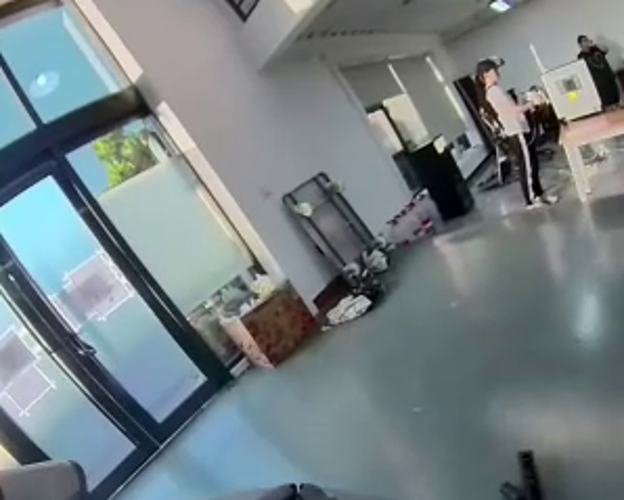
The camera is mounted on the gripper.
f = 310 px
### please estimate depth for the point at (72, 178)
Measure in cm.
221.4

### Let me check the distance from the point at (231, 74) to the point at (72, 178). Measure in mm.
1743

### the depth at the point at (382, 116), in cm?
485.6

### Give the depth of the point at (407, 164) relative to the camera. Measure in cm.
460.9

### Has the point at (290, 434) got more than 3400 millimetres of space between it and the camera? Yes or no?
No.

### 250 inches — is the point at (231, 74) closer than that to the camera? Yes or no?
Yes.

